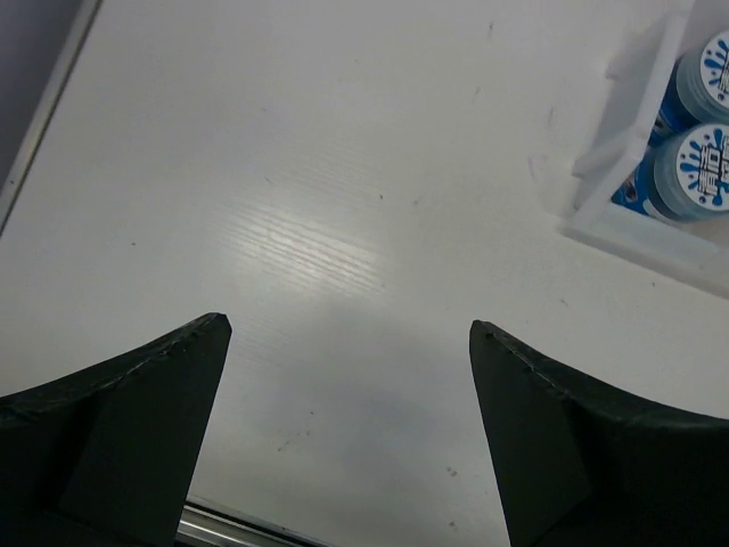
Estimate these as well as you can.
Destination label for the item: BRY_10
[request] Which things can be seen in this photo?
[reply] Two dark gripper fingers, a white surface, and a white tray holding blue containers with white-topped lids are in view.
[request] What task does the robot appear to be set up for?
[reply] Picking or placing small containers
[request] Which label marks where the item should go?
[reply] The item should go to BRY_10.
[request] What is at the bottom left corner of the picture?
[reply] It is a dark gripper finger.
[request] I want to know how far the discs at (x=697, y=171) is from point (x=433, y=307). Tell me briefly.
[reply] About 199 mm apart.
